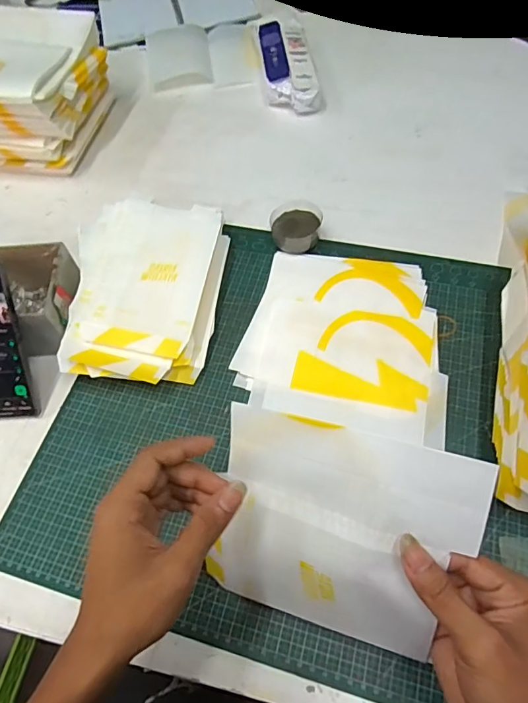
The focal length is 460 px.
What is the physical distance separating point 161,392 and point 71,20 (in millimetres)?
585

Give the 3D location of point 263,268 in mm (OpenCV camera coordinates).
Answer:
(-1, -103, 573)

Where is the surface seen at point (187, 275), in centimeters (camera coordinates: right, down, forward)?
(-8.6, -8.5, 51.3)

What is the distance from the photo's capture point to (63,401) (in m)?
0.499

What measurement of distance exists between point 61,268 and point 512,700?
52.5 cm

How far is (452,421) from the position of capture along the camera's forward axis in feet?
1.491

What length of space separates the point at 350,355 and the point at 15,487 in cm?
36.2

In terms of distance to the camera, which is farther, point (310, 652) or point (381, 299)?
point (381, 299)

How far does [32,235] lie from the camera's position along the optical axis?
644mm

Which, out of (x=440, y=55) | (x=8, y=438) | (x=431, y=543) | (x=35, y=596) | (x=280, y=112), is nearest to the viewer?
(x=431, y=543)

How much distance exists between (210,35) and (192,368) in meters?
0.721

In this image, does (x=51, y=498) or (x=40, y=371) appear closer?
(x=51, y=498)

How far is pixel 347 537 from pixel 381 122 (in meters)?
0.634

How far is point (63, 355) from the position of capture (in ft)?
1.565

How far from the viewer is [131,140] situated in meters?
0.729

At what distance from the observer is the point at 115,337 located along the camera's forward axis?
0.478 m

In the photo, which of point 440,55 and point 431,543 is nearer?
point 431,543

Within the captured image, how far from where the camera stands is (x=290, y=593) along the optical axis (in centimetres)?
34.7

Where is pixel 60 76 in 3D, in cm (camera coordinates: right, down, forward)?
(-27.9, -37.7, 63.2)

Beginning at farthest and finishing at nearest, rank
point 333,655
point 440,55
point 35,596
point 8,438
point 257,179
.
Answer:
point 440,55
point 257,179
point 8,438
point 35,596
point 333,655

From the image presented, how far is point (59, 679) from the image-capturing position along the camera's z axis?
259mm

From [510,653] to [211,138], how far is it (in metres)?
0.709

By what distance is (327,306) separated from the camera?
52.4 cm
